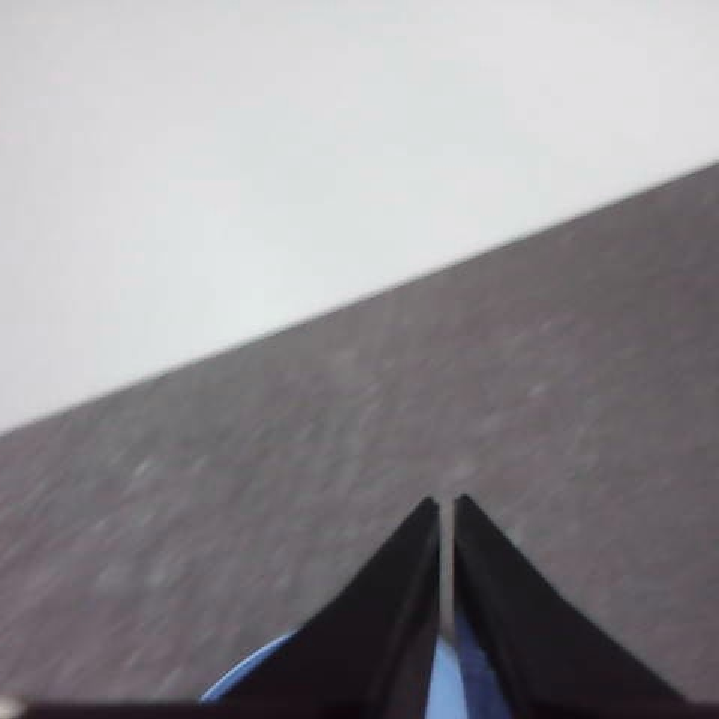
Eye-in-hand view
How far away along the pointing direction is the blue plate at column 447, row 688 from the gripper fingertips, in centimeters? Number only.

14.5

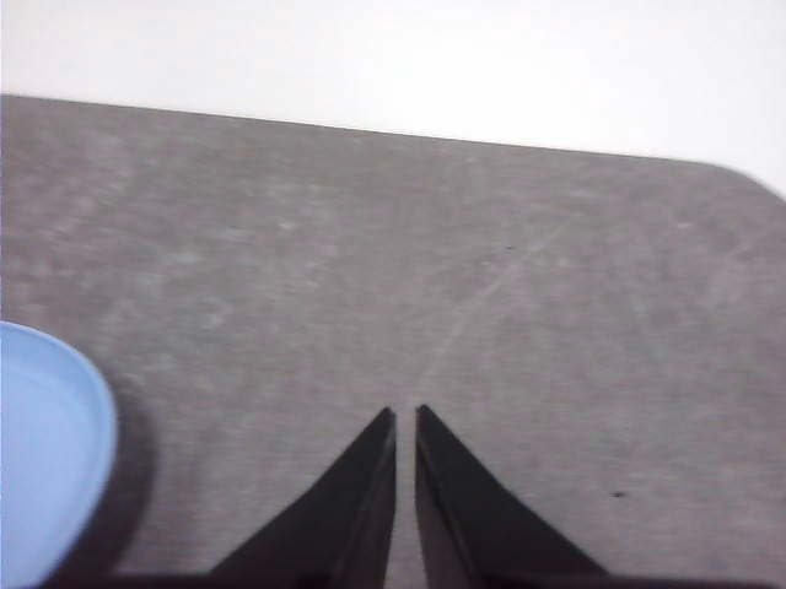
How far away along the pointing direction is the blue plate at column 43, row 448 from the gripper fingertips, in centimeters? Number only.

9.8

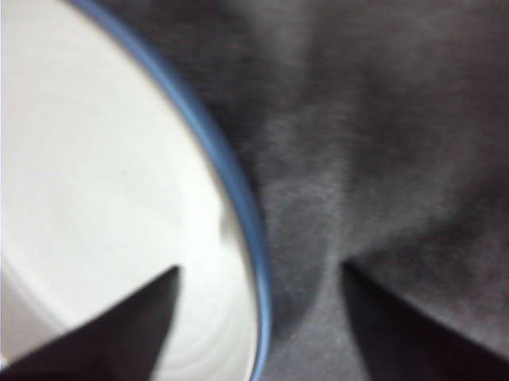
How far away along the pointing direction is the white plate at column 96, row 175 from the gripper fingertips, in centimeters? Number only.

4.2

